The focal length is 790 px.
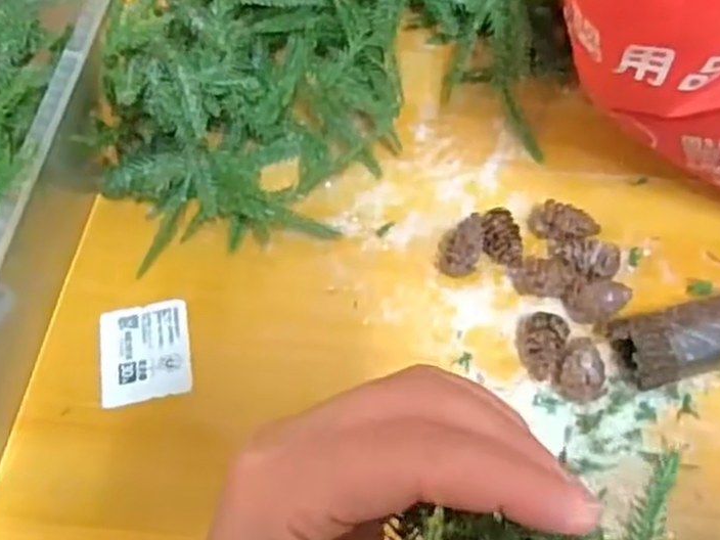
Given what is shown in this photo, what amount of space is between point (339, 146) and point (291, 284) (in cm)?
9.9

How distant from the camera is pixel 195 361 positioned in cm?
44.2

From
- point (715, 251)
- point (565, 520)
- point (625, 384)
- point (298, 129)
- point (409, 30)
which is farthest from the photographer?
point (409, 30)

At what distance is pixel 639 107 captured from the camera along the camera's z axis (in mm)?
376

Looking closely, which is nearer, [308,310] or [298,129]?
[308,310]

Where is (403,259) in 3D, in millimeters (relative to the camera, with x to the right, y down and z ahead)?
(25, -6, 463)

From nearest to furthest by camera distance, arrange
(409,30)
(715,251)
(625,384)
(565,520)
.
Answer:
(565,520)
(625,384)
(715,251)
(409,30)

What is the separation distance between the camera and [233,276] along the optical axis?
0.468 m

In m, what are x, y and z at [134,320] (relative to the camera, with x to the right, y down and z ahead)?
(-0.129, 0.029, 0.458)

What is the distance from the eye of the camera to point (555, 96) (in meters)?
0.530

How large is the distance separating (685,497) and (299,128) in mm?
312

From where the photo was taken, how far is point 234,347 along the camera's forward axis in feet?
1.455

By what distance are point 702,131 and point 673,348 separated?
0.109 metres

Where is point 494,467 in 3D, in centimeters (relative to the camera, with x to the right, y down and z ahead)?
(2.9, 4.3, 17.1)

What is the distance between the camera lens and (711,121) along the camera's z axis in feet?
1.254

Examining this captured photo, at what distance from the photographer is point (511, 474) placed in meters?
0.171

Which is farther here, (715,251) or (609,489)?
(715,251)

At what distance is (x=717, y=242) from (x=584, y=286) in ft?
0.319

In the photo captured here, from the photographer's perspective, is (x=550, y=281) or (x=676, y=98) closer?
(x=676, y=98)

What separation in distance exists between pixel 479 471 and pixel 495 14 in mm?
396

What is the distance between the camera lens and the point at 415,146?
20.06 inches

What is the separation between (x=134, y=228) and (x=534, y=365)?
0.840 ft

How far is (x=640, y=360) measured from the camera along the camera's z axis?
1.305 ft
